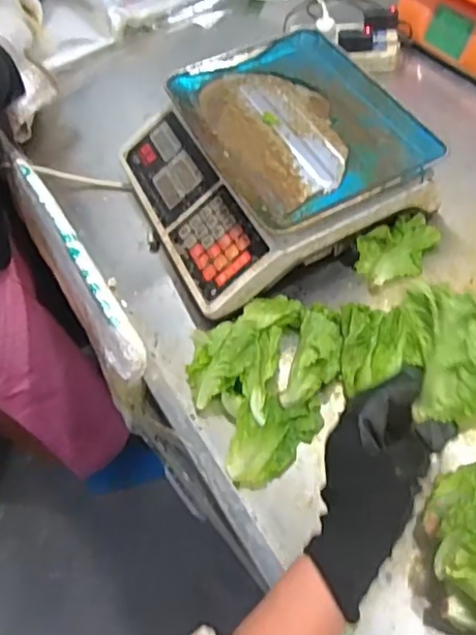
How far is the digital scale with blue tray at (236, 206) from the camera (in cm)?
75.8
